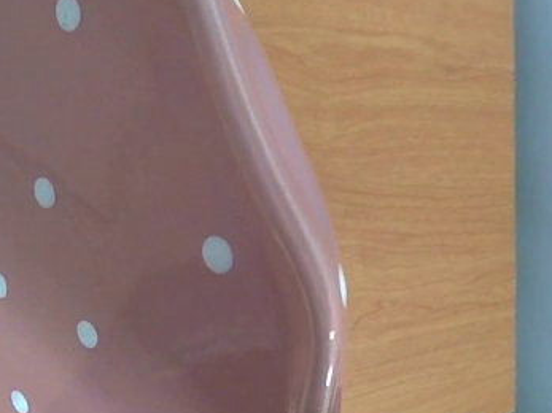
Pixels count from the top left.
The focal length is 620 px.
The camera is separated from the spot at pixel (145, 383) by 4.6 inches.
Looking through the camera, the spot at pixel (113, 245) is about 4.5 inches away.
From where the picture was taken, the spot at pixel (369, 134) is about 18.8 inches away.
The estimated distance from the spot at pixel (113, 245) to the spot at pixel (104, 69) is 1.2 inches.
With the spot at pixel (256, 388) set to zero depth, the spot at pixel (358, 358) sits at 14.3 inches.
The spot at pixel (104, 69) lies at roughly 4.5 inches from the camera.
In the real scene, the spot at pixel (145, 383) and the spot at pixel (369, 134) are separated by 15.1 inches, point to point.
